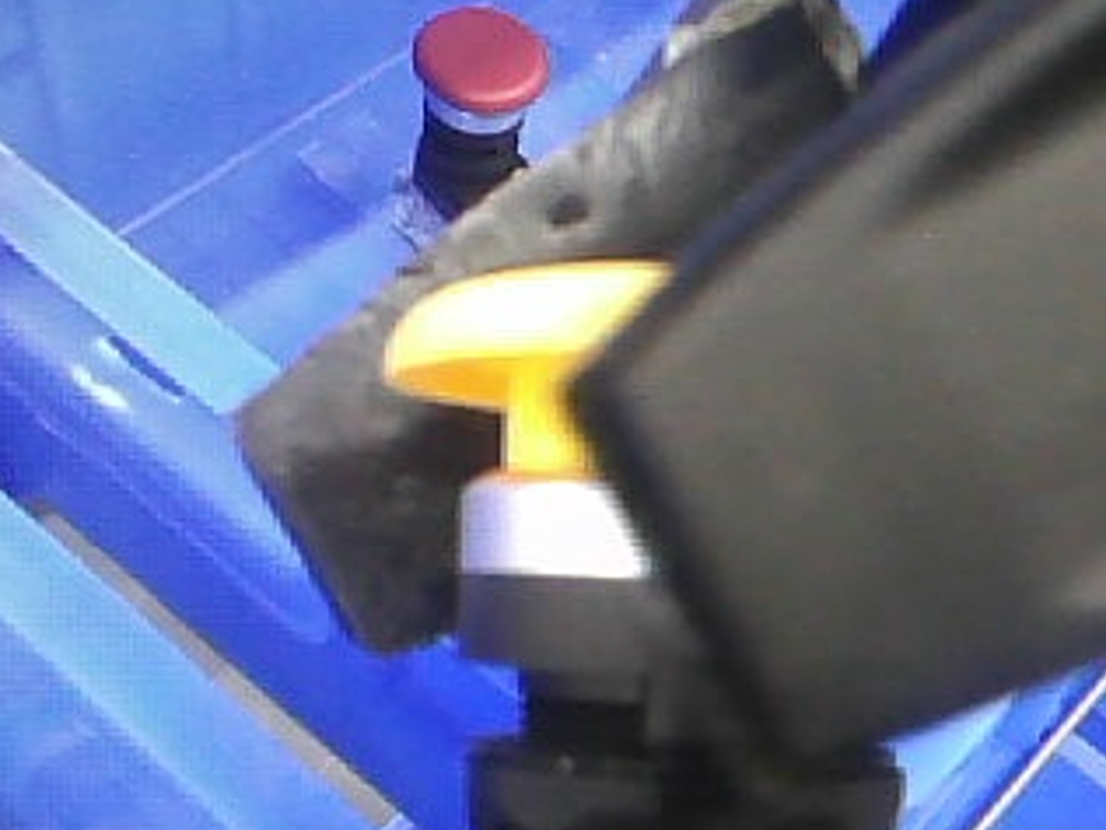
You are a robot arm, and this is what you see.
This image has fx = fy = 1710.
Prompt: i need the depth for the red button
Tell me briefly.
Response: It's 48.0 centimetres away.

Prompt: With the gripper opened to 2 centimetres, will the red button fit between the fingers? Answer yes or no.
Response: No.

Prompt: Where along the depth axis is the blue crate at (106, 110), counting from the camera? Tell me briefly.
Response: It's 48.7 centimetres away.

